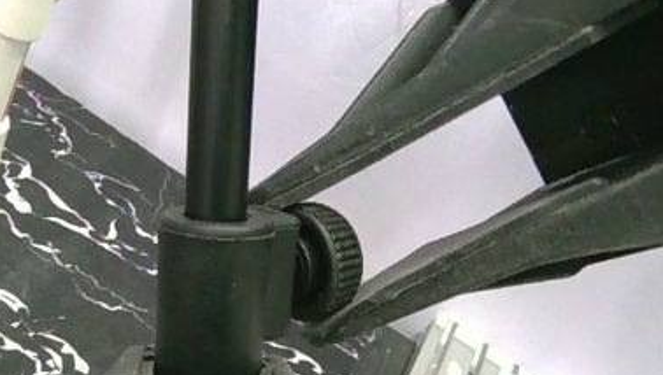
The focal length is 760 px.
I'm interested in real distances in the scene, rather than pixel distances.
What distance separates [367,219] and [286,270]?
48.2cm

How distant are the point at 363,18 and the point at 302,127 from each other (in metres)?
0.09

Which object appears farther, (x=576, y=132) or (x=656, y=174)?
(x=576, y=132)

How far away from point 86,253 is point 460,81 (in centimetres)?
38.8

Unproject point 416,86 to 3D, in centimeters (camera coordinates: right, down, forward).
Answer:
(1.4, -1.7, 13.5)

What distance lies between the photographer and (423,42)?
0.603 feet

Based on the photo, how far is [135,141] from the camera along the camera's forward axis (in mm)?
612

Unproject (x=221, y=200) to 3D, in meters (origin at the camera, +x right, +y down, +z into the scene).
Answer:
(-0.017, 0.002, 0.117)

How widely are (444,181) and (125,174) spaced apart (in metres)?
0.24

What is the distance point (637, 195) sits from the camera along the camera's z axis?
0.432 ft

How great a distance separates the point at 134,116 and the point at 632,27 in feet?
1.68

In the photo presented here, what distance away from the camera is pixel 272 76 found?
0.58 m

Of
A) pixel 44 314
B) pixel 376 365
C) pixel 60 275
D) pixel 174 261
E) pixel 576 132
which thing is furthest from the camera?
pixel 376 365

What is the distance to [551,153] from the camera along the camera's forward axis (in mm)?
178

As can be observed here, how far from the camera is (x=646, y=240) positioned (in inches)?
5.20

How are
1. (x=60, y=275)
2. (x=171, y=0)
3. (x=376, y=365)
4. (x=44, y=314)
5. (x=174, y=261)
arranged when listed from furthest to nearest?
(x=171, y=0) → (x=376, y=365) → (x=60, y=275) → (x=44, y=314) → (x=174, y=261)

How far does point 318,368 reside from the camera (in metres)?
0.50

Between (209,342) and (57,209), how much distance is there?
408 mm

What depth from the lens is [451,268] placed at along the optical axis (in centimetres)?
13.5

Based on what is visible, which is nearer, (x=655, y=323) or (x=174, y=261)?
(x=174, y=261)

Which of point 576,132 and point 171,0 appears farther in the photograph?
point 171,0

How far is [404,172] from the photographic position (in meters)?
0.59

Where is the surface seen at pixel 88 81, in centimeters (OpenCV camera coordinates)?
(-20.2, -8.8, 62.2)
